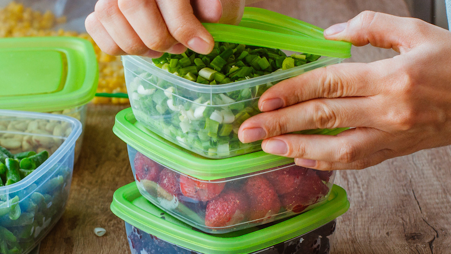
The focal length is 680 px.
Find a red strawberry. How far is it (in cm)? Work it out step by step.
Pixel: (305, 193)
Edge pixels: (286, 207), (322, 182)
Size in pixels = sqrt((322 - 286)^2 + (207 - 182)^2) = 44 px
Actual size ≈ 2.8 cm
Depth = focal length * actual size / size in pixels = 680 * 2.8 / 44 = 43.3 cm
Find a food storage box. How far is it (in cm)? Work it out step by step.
Pixel: (218, 182)
Edge pixels: (131, 162), (322, 203)
Size in pixels = sqrt((322 - 131)^2 + (203 - 162)^2) = 195 px
Actual size ≈ 12.0 cm
Depth = focal length * actual size / size in pixels = 680 * 12.0 / 195 = 41.8 cm
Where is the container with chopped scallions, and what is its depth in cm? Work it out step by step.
Pixel: (210, 93)
Edge pixels: (133, 107), (341, 60)
Size in pixels = sqrt((341 - 133)^2 + (107 - 60)^2) = 213 px
Actual size ≈ 12.6 cm
Depth = focal length * actual size / size in pixels = 680 * 12.6 / 213 = 40.2 cm
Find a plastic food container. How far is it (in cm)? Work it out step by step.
Pixel: (224, 101)
Edge pixels: (142, 122), (343, 41)
Size in pixels = sqrt((343 - 142)^2 + (122 - 41)^2) = 217 px
Actual size ≈ 12.6 cm
Depth = focal length * actual size / size in pixels = 680 * 12.6 / 217 = 39.5 cm
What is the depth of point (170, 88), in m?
0.399
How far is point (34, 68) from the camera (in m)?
0.642
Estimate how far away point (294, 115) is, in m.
0.383
